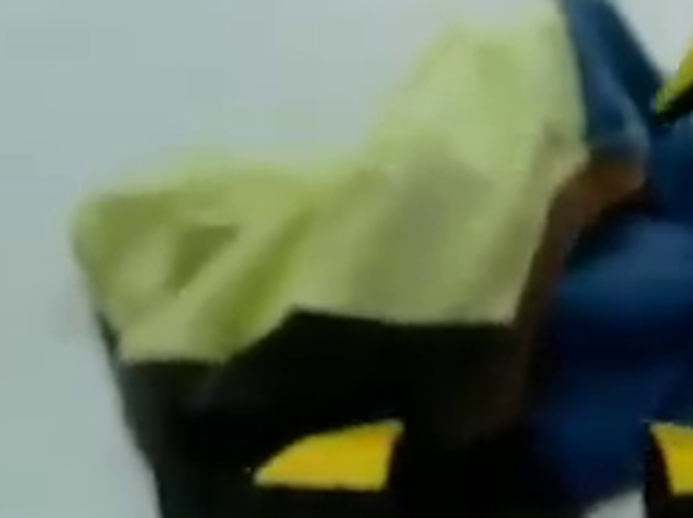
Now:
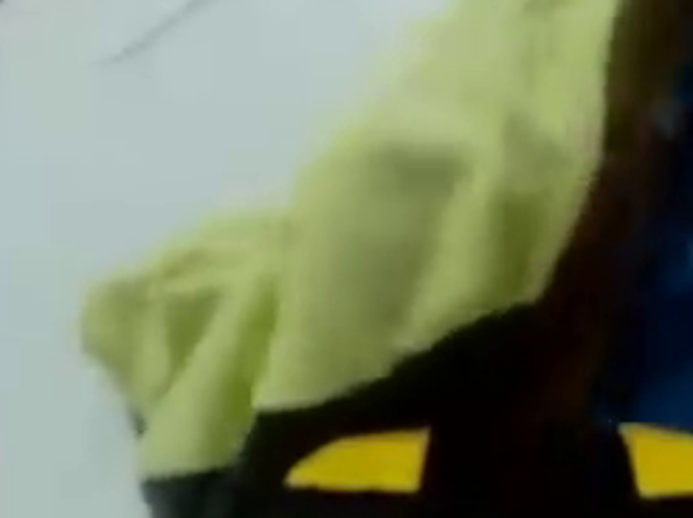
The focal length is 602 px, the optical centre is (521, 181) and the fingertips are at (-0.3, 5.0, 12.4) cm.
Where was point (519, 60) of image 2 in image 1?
[510, 118]
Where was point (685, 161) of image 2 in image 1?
[606, 222]
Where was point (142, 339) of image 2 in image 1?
[129, 252]
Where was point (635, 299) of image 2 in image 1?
[558, 316]
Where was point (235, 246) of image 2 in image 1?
[253, 197]
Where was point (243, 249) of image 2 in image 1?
[261, 202]
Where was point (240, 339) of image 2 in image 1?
[243, 282]
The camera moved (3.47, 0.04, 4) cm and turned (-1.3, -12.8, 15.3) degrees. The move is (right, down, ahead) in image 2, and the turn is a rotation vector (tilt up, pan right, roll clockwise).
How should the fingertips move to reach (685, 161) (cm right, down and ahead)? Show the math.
In image 1: (606, 222)
Lens distortion: small
Without the rotation = (606, 222) rotated by (1.3, 12.8, -15.3) degrees = (755, 167)
Disparity in x = 755 − 685 = 70 px
Pixels from centre = 755 − 521 = 234 px
Depth = (focal length × move right − pixels from centre × move ahead) / disparity = (602 × 3.47 − 234 × 4) / 70 = (2088.94 − 936) / 70 = 1152.94 / 70 = 16.5 cm
Right of the camera = (x − centre x) × depth / focal length = (685 − 521) × 16.5 / 602 = 4.5 cm
Down from the camera = (y − centre y) × depth / focal length = (161 − 181) × 16.5 / 602 = -0.5 cm
From the fingertips = (right, down, depth) − fingertips = (4.5, -0.5, 16.5) − (-0.3, 5.0, 12.4) = (4.8, -5.5, 4.1) cm
If I closed now, would that point be between the fingertips? no
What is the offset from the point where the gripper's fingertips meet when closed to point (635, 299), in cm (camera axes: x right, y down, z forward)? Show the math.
In image 1: (558, 316)
Lens distortion: small
Without the rotation = (558, 316) rotated by (1.3, 12.8, -15.3) degrees = (730, 274)
Disparity in x = 730 − 635 = 95 px
Pixels from centre = 730 − 521 = 209 px
Depth = (focal length × move right − pixels from centre × move ahead) / disparity = (602 × 3.47 − 209 × 4) / 95 = (2088.94 − 836) / 95 = 1252.94 / 95 = 13.2 cm
Right of the camera ≈ 2.6 cm
Down from the camera ≈ 2.7 cm
From the fingertips = (right, down, depth) − fingertips = (2.6, 2.7, 13.2) − (-0.3, 5.0, 12.4) = (2.9, -2.3, 0.8) cm
If I closed now, would that point be between the fingertips? no
